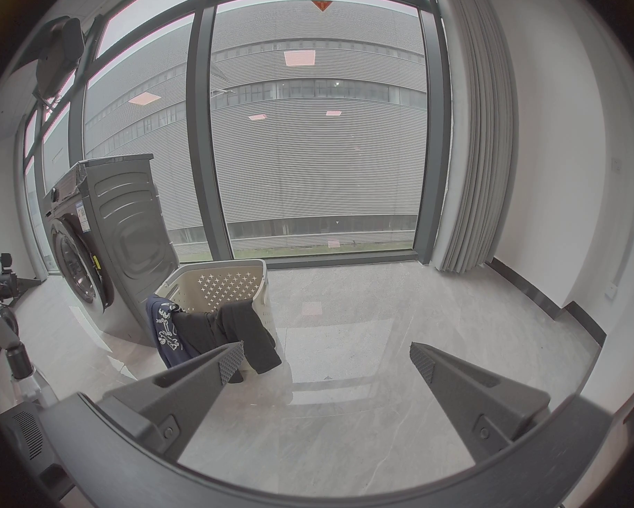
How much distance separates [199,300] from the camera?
0.690 metres

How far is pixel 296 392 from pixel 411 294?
797 mm

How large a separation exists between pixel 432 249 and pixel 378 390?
106.3cm

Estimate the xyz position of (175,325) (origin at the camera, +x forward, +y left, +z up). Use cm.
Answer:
(42.0, 41.0, -20.5)

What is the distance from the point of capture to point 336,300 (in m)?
0.963

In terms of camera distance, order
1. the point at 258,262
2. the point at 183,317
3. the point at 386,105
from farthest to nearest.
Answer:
the point at 386,105 → the point at 258,262 → the point at 183,317

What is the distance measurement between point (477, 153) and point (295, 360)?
1.441m

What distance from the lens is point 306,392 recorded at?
528 mm

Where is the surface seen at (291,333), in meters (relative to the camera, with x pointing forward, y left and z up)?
(0.770, 0.115, -0.356)

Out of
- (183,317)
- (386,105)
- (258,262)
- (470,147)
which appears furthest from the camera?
(386,105)

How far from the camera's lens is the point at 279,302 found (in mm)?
961

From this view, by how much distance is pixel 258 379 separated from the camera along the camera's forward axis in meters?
0.566

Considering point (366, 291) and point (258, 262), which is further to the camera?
point (366, 291)

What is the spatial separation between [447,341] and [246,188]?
1398 mm

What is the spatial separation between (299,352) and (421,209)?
1.237m

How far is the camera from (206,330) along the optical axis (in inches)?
17.28

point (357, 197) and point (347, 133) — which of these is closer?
point (347, 133)

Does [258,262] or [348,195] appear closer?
[258,262]

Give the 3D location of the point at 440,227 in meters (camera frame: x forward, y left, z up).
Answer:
(1.092, -0.852, 0.185)

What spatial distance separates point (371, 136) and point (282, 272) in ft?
3.533

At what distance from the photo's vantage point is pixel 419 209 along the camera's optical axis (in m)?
1.227

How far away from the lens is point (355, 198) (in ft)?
3.862

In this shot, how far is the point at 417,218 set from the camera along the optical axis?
4.113ft
